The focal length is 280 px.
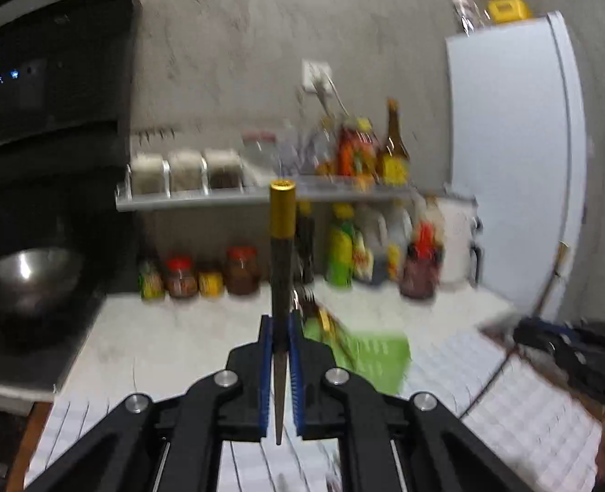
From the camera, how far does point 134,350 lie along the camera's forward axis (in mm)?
482

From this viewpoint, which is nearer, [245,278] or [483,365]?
[483,365]

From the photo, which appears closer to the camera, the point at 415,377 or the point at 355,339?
the point at 355,339

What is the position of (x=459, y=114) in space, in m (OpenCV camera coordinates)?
(0.596, -0.489, 0.862)

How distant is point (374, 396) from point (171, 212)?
28.90 inches

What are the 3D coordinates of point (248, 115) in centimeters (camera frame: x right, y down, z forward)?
(-14.0, -35.0, 69.6)

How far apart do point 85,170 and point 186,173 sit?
11.29 inches

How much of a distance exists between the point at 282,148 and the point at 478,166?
690 mm

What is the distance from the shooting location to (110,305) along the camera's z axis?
0.636 metres

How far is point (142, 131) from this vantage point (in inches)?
23.97

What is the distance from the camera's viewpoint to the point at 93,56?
0.443 metres

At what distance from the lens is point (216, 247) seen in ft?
2.494

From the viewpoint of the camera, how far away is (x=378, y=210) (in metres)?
0.848

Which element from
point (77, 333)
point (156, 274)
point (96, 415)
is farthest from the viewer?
point (156, 274)

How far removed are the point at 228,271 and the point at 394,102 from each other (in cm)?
67.2

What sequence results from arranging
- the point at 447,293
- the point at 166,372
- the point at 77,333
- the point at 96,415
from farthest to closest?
the point at 447,293, the point at 77,333, the point at 166,372, the point at 96,415

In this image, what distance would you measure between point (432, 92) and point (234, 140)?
2.448 ft

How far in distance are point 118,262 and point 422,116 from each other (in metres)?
1.090

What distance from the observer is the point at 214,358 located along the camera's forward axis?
49.7 centimetres

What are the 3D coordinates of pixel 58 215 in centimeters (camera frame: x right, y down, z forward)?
(-64.6, -9.0, 54.8)

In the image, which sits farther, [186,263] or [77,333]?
[186,263]

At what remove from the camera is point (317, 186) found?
693 mm

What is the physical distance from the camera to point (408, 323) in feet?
2.115
